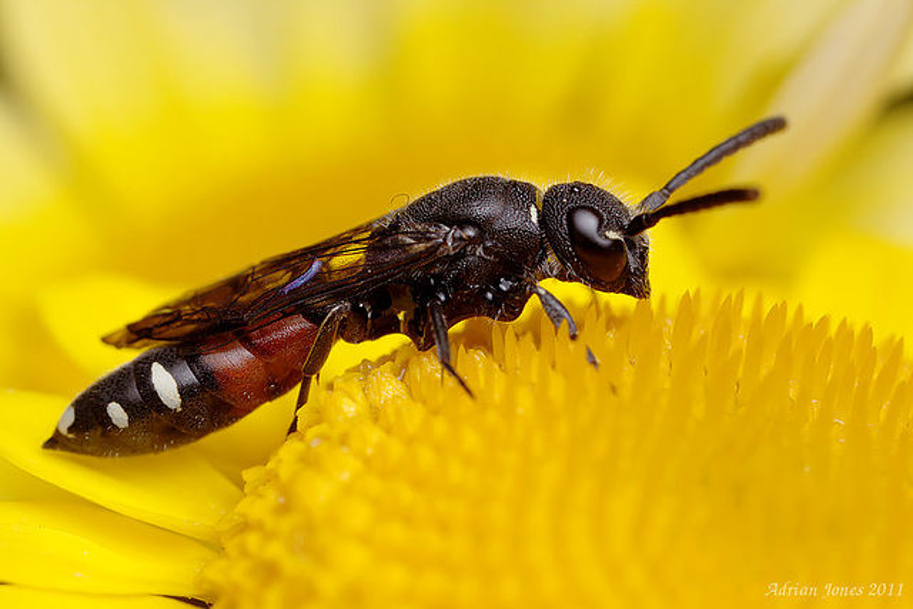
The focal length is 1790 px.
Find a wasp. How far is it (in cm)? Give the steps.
Pixel: (370, 300)
Edges: (44, 442), (781, 129)
Size in the image = sqrt((781 - 44)^2 + (442 - 129)^2) = 801 px
Actual size: about 1.3 cm
Depth = focal length * actual size / size in the image = 1790 * 1.3 / 801 = 2.9 cm
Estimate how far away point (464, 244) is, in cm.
2.9
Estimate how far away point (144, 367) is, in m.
0.029
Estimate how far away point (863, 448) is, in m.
0.026
